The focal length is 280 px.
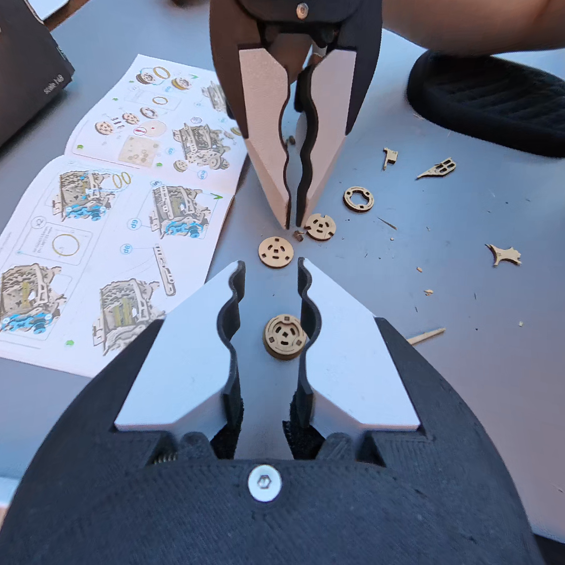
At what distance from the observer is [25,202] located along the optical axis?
194 millimetres

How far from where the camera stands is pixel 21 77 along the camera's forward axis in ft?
0.69

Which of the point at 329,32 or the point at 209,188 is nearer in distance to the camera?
the point at 329,32

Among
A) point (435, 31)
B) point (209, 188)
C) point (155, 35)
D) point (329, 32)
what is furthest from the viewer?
point (155, 35)

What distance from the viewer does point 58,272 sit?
18.0cm

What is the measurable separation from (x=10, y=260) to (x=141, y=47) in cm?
26.2

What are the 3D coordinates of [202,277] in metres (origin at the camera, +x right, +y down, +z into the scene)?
(-0.056, -0.003, 0.192)

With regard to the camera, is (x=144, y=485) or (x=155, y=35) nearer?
(x=144, y=485)

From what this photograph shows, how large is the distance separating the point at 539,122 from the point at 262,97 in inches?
11.68

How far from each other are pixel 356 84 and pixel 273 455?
215mm

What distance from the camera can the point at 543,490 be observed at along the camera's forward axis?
16.3 centimetres

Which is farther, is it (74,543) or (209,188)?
(209,188)

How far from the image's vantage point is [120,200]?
0.20m

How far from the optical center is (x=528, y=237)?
0.25 metres

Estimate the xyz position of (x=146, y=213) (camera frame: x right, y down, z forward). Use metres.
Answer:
(-0.101, -0.050, 0.203)

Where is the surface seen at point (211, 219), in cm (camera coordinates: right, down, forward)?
(-5.4, -4.6, 20.9)

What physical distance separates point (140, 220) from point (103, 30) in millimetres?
262

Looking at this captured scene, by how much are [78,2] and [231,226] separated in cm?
35.6

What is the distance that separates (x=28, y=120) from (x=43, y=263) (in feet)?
0.48

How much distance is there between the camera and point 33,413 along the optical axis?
0.479 ft

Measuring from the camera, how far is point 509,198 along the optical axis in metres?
0.26

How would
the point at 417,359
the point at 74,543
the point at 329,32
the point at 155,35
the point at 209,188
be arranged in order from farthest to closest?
the point at 155,35
the point at 209,188
the point at 329,32
the point at 417,359
the point at 74,543

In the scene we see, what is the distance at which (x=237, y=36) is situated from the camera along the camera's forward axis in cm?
14.4
